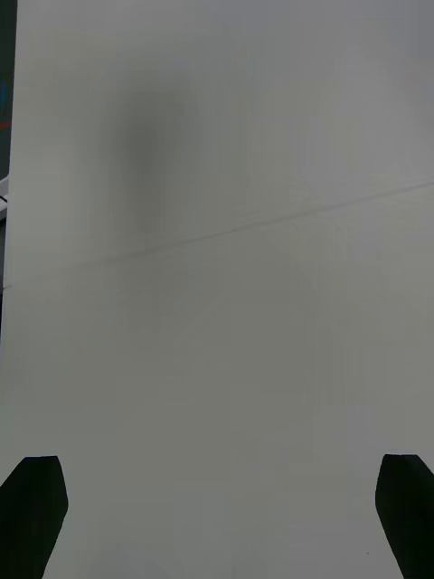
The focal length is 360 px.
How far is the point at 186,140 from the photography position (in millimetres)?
391

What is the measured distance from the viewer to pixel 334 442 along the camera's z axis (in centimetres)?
27.9

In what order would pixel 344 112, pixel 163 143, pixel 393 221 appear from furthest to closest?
pixel 163 143
pixel 344 112
pixel 393 221

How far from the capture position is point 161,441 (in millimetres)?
319

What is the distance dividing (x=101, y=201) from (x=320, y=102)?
256mm

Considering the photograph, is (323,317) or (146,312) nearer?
(323,317)

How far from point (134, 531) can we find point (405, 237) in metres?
0.345

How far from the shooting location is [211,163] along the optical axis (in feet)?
1.228

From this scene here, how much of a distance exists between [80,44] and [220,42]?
8.24 inches

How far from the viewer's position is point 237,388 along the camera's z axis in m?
0.311

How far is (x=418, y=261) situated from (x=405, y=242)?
19 millimetres

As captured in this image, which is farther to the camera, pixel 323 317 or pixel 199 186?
pixel 199 186

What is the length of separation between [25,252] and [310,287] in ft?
1.084

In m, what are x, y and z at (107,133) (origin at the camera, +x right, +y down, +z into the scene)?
(-0.128, -0.191, 0.428)

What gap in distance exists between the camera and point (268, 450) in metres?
0.291

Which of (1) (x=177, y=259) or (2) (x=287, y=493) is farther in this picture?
(1) (x=177, y=259)

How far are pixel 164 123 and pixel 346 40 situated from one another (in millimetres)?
210

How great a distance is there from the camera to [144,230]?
0.379 m

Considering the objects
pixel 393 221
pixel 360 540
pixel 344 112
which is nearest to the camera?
pixel 360 540

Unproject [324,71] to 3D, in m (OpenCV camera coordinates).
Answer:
(0.115, -0.226, 0.361)

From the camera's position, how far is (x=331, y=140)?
0.340 metres

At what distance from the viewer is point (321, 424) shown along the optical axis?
0.933 ft

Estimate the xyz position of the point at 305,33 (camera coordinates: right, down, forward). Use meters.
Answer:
(0.100, -0.278, 0.379)
